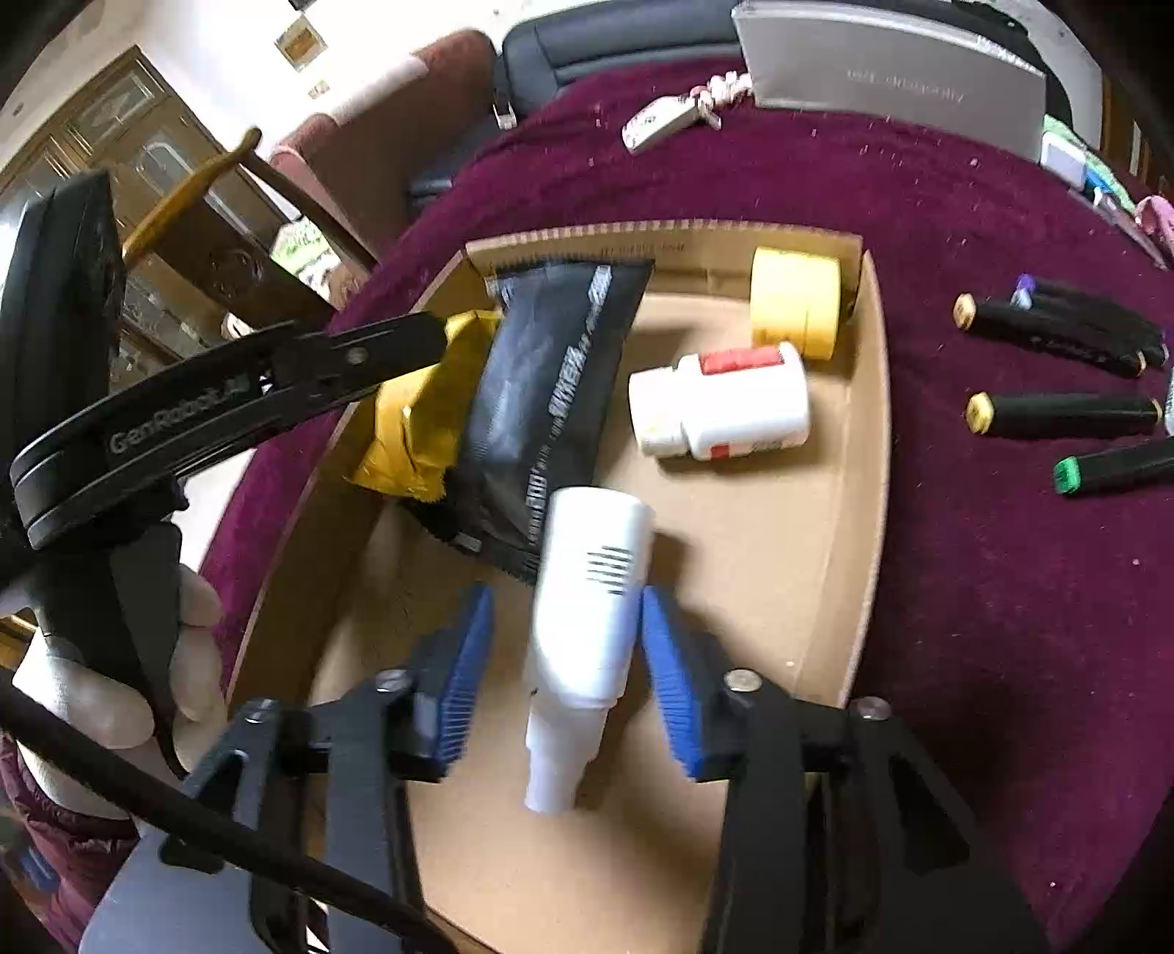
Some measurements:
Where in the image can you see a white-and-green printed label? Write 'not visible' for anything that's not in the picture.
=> not visible
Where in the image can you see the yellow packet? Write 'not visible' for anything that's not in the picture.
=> column 419, row 426
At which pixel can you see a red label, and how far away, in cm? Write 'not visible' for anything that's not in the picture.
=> column 741, row 359, 12.5 centimeters
